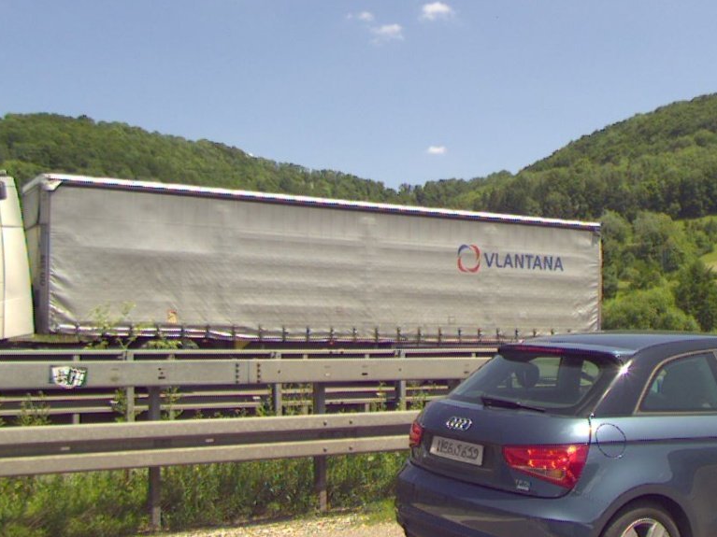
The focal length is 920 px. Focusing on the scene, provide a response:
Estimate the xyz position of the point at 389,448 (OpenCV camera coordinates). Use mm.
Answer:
(152, 834, 4387)

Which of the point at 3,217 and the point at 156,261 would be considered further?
the point at 156,261

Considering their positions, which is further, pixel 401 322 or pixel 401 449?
pixel 401 322

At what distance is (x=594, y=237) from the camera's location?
2367 centimetres

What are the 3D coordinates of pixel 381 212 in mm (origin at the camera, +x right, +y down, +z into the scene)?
(540, -1205, 20682)

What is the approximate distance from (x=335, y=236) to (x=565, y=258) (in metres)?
6.49

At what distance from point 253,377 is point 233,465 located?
0.71 metres

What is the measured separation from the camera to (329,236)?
2013cm

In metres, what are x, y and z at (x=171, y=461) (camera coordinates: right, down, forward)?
(-1.43, 1.42, 7.06)

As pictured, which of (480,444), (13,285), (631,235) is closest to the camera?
(480,444)

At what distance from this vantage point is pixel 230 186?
19033mm

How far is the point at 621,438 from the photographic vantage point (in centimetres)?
448

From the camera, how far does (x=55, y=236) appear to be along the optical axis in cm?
1750

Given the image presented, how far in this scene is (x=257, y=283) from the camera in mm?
19294

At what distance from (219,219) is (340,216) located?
110 inches

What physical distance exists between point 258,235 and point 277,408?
37.5 feet

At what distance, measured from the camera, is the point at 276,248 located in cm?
1948

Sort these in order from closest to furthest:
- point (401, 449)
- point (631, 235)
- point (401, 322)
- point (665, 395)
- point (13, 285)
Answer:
point (401, 449) → point (665, 395) → point (13, 285) → point (401, 322) → point (631, 235)

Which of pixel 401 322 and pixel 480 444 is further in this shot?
pixel 401 322

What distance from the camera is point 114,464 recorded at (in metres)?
6.94

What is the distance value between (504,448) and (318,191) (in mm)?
16027

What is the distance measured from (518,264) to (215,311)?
25.5 feet

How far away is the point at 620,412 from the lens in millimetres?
4654
